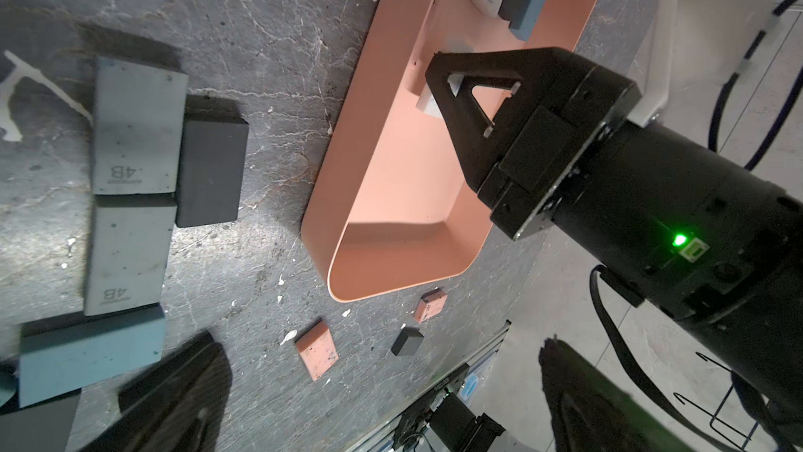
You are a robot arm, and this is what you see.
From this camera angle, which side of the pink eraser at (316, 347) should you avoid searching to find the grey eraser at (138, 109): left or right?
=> Right.
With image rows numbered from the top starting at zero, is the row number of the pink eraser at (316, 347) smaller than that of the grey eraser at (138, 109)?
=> No.
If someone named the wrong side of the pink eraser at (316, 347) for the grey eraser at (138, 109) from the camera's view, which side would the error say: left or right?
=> Right.
